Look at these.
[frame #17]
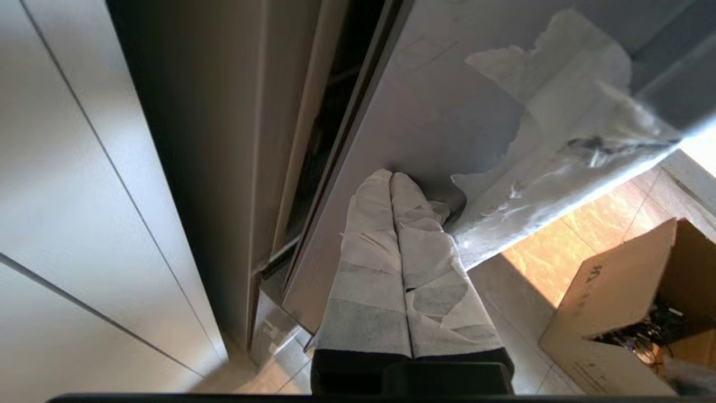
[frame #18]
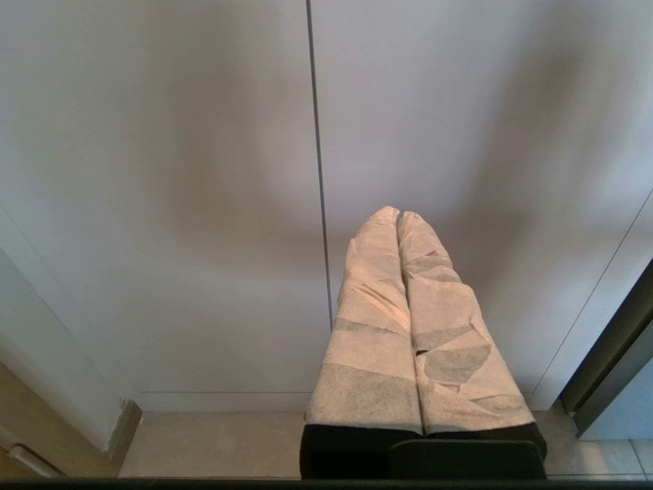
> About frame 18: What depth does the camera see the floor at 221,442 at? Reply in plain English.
Somewhere near 1.01 m.
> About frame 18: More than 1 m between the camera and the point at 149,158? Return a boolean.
false
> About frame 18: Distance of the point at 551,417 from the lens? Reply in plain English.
Depth: 1.04 m.
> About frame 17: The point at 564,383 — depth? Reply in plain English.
1.19 m.
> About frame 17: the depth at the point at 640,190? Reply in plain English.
It's 1.68 m away.
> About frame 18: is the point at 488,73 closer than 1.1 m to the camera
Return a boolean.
true
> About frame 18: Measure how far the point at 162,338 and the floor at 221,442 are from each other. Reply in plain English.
It comes to 0.33 m.
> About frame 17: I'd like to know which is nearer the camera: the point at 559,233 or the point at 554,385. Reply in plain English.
Closer: the point at 554,385
